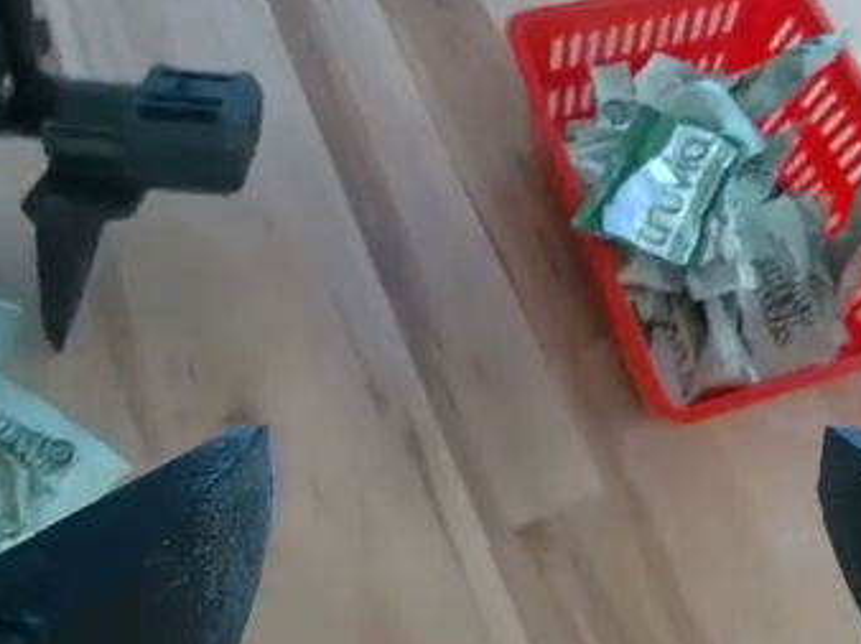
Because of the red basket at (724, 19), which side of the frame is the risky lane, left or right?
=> Right
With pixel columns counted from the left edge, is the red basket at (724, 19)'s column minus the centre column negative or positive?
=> Positive
